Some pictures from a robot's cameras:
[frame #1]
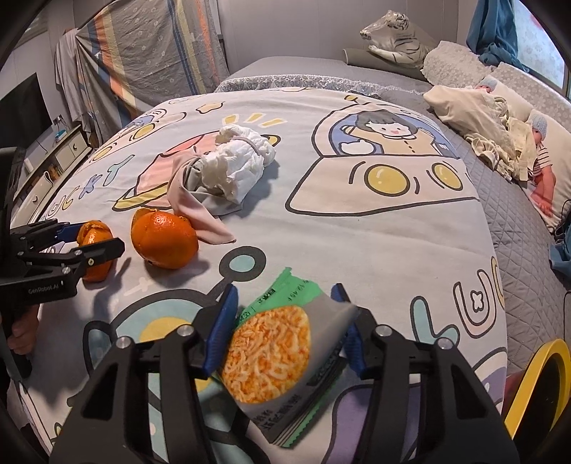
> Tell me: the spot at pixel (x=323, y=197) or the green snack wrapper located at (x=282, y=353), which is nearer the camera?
the green snack wrapper located at (x=282, y=353)
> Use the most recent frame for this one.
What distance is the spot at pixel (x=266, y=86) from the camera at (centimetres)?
101.1 cm
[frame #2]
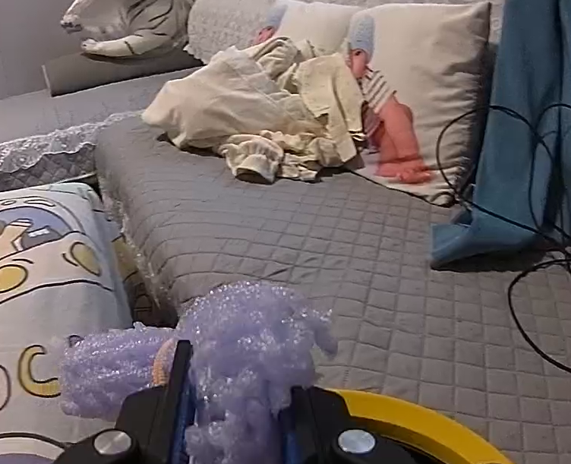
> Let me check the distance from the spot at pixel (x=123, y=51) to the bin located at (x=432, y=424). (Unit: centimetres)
201.4 cm
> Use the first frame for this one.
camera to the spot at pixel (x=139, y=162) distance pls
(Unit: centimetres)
25.3 cm
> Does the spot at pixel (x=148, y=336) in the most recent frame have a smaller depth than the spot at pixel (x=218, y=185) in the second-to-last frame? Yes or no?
yes
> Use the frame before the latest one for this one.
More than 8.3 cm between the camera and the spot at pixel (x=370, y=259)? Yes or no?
yes
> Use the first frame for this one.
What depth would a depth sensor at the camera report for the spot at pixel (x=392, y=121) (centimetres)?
27.5 cm
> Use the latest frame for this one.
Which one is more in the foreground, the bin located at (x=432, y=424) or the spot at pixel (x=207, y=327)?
the spot at pixel (x=207, y=327)
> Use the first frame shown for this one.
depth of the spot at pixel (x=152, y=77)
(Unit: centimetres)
126.5 cm
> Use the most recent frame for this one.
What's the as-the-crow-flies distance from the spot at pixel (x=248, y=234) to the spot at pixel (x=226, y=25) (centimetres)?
136.1 cm
